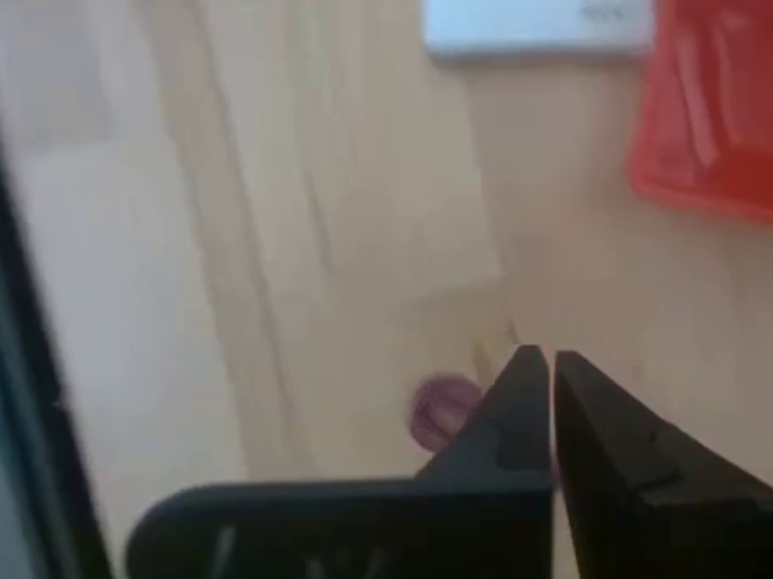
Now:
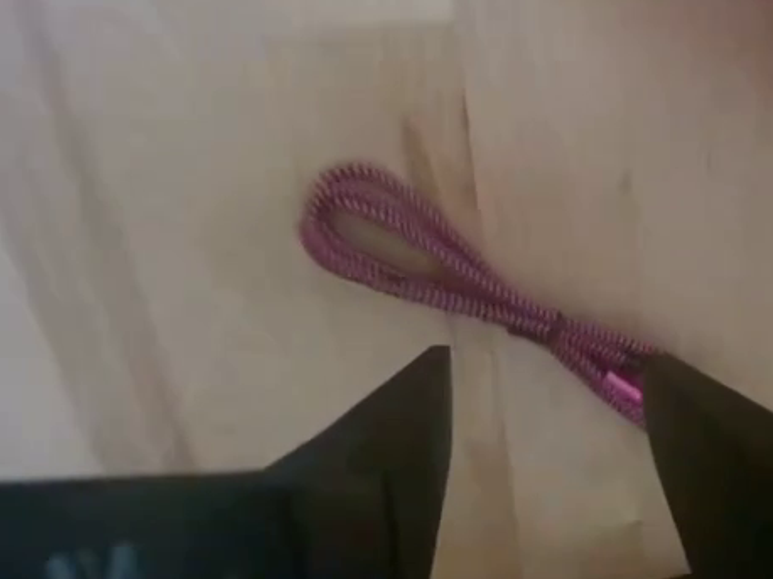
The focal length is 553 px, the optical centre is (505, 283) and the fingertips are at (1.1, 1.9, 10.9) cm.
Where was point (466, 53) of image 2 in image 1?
[511, 294]
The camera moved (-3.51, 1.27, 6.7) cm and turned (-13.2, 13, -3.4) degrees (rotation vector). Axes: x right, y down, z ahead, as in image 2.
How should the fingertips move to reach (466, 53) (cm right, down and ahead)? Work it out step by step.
Match in image 1: (511, 294)
Lens distortion: small
Corrected for the turn = (511, 294) rotated by (13.2, -13, 3.4) degrees = (385, 160)
Parallax in y = 160 − 53 = 107 px
Pixels from centre = 160 − 283 = -123 px
Depth = (focal length × move down − pixels from centre × move ahead) / parallax = (553 × 1.27 − (-123) × 6.7) / 107 = (702.31 − (-824.1)) / 107 = 1526.41 / 107 = 14.3 cm
Right of the camera = (x − centre x) × depth / focal length = (466 − 505) × 14.3 / 553 = -1.0 cm
Down from the camera = (y − centre y) × depth / focal length = (53 − 283) × 14.3 / 553 = -5.9 cm
From the fingertips = (right, down, depth) − fingertips = (-1.0, -5.9, 14.3) − (1.1, 1.9, 10.9) = (-2.1, -7.8, 3.4) cm
Would the fingertips close on that exact spot? no
